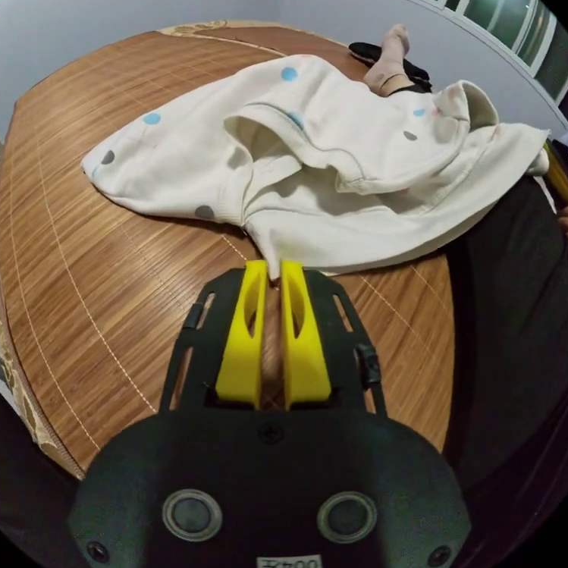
The camera sees pixel <89, 205> at a depth of 17.9 cm.
The 3D distance between pixel <150, 299> and pixel <167, 324> comes to 2.8 cm.
In the depth comparison of pixel <167, 324> and pixel <430, 406>, the closer one is pixel <167, 324>.
Pixel <165, 265> is at a depth of 18.2 cm.
